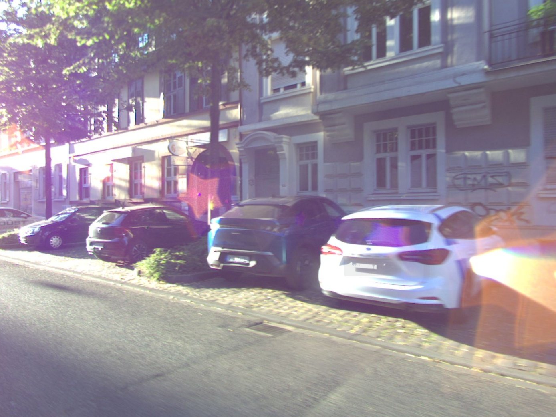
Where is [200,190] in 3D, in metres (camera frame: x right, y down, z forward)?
(-3.57, -0.78, 18.08)

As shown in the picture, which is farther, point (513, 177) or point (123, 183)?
point (123, 183)

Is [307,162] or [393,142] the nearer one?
[307,162]

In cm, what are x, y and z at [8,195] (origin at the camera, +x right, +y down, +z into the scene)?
(-2168, -103, 3027)

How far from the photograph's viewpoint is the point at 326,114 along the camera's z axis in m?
12.4

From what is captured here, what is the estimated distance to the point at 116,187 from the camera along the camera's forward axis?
2078cm

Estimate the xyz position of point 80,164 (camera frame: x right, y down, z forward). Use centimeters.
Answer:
(-1202, -261, 2322)

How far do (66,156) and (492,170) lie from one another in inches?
919

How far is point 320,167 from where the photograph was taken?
13408 mm

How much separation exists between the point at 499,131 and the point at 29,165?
96.6ft

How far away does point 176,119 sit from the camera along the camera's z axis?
17.8 meters

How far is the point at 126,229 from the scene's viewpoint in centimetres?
968

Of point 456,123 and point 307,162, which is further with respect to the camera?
point 307,162

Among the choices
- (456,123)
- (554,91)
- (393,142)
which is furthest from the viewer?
(393,142)

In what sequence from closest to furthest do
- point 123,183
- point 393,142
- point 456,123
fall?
point 456,123
point 393,142
point 123,183

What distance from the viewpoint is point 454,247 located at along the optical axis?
16.5 feet

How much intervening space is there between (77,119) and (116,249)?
9083 millimetres

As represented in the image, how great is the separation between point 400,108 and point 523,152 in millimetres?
3275

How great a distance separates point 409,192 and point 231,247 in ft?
22.3

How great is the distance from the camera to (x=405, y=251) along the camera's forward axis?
4.82m

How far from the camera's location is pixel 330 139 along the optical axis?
12.9 m

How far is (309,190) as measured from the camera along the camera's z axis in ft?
45.9

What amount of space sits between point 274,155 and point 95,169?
12606 mm
